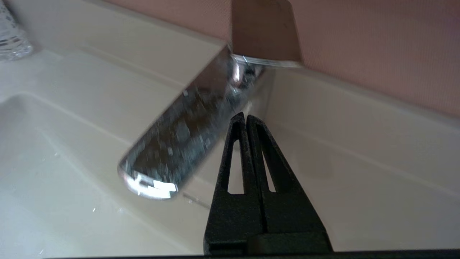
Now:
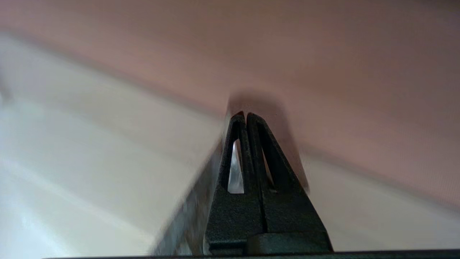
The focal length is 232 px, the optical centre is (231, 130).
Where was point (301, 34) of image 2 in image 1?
out of view
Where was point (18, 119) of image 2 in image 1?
[55, 69]
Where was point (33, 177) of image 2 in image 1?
[69, 115]
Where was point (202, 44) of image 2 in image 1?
out of view
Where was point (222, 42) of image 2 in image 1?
out of view
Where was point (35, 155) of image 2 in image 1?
[69, 97]
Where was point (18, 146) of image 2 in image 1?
[55, 91]
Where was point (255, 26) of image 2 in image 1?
out of view
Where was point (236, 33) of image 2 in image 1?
out of view
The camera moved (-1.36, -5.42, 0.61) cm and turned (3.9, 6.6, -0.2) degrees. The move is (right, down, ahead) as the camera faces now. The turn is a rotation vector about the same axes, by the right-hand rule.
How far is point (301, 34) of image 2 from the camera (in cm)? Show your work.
Match in image 1: out of view, so can't triangulate
Estimated depth: about 17.1 cm
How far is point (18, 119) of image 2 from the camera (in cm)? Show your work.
Match in image 1: (55, 69)
Lens distortion: small
Corrected for the turn = (55, 69) rotated by (-3.9, -6.6, 0.2) degrees = (12, 80)
Disparity in y = 80 - 119 = -39 px
Pixels from centre = 80 - 130 = -50 px
Depth = (focal length * move down - pixels from centre * move ahead) / disparity = (232 * (-5.42) - (-50) * 0.61) / (-39) = (-1257.44 - (-30.5)) / (-39) = -1226.94 / (-39) = 31.5 cm
